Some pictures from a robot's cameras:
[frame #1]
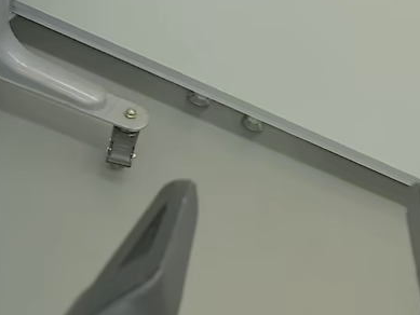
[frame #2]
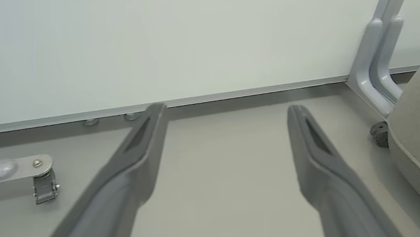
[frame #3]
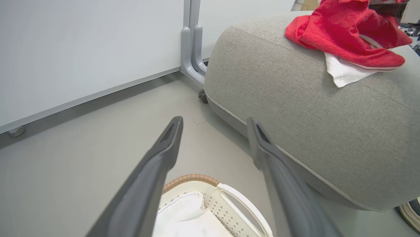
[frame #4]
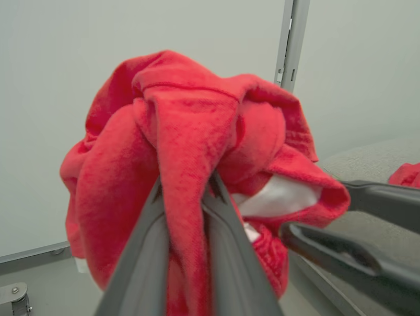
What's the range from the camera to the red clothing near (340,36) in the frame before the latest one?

Somewhere near 11.1 inches.

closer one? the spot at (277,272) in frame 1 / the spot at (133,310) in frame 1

That would be the spot at (133,310) in frame 1.

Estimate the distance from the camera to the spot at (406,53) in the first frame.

Roughly 25.9 inches from the viewpoint.

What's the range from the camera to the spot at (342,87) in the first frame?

28.1 inches from the camera.

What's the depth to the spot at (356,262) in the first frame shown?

Around 29.1 inches.

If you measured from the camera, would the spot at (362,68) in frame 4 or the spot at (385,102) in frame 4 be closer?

The spot at (362,68) in frame 4, it seems.

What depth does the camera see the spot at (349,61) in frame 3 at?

It's about 11.0 inches away.

